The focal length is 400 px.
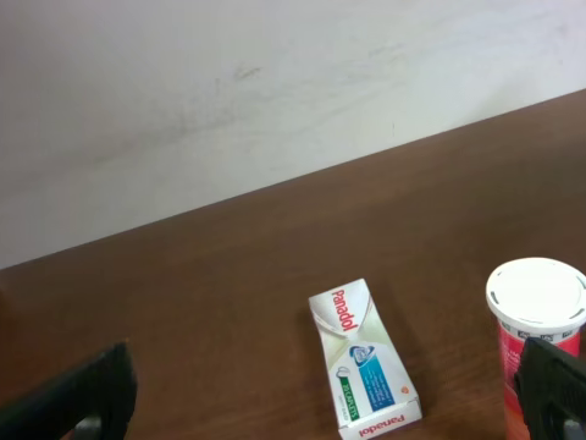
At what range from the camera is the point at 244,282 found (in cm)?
44.0

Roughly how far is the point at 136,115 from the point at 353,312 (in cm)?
44.8

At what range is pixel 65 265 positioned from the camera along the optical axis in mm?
632

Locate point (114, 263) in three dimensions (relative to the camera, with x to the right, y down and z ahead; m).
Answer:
(-0.251, 0.061, 0.585)

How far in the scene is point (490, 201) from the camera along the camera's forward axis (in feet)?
1.357

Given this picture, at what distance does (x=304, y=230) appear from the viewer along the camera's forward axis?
0.490 metres

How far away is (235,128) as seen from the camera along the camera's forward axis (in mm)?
598

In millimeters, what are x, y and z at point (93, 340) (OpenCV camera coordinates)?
(-212, 129, 442)

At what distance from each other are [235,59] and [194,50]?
0.176 ft

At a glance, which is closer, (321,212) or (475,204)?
(475,204)

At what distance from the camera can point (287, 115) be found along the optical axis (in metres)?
0.589

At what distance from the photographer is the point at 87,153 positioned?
61.2 centimetres

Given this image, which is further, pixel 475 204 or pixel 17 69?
pixel 17 69

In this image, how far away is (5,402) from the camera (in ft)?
1.327

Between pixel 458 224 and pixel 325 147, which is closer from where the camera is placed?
pixel 458 224

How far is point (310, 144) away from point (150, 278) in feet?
0.966

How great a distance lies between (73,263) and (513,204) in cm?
61.4
